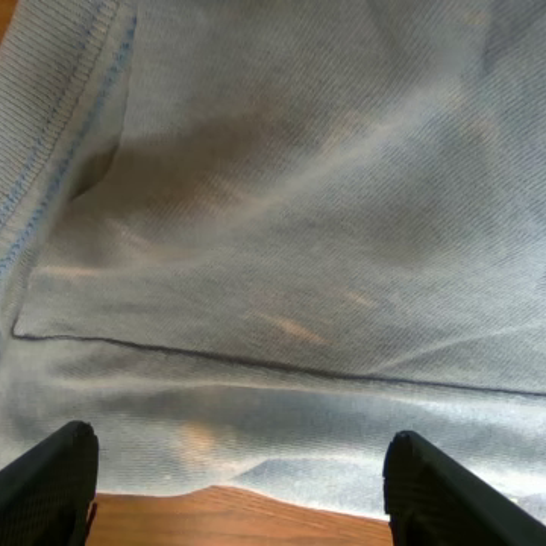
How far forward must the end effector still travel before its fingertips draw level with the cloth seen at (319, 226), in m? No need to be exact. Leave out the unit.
0.04
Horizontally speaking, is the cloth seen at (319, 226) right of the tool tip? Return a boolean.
True
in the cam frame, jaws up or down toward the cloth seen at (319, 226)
up
